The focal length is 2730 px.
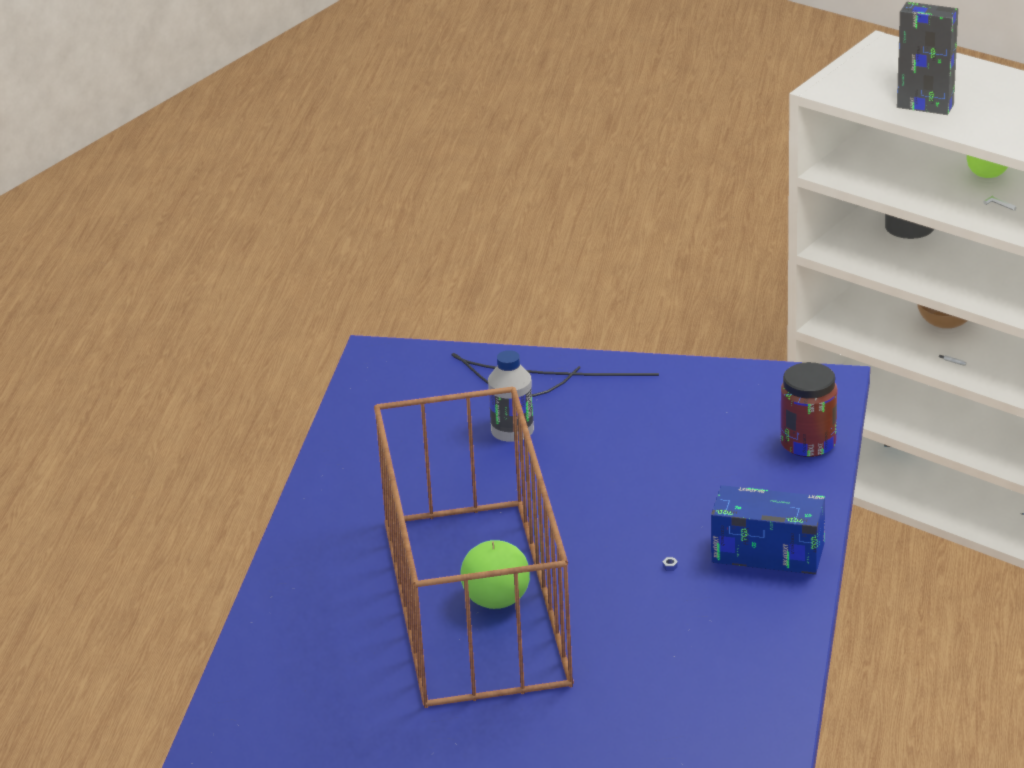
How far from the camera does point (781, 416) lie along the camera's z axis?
354.2 centimetres

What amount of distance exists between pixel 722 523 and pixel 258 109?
336.1 centimetres

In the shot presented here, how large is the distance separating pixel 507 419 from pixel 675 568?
35.8 centimetres

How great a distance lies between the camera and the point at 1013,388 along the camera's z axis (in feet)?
15.548

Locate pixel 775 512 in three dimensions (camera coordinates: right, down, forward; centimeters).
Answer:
(32.1, 15.6, 332.5)

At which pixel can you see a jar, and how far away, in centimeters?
[808, 409], 349.9 centimeters

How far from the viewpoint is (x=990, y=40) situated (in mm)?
6507

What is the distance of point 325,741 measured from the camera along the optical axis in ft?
10.253

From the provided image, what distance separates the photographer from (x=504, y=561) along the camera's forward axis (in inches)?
128.85

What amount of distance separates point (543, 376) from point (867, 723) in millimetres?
1122

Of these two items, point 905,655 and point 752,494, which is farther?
point 905,655

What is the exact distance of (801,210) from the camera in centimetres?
480.1

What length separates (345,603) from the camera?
3337mm

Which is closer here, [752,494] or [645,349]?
[752,494]

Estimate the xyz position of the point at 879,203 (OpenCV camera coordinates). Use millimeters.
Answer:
(628, -308, 4667)

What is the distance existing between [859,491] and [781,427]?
153.0 centimetres

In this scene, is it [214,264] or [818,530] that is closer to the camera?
[818,530]

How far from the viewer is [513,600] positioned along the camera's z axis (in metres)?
3.288
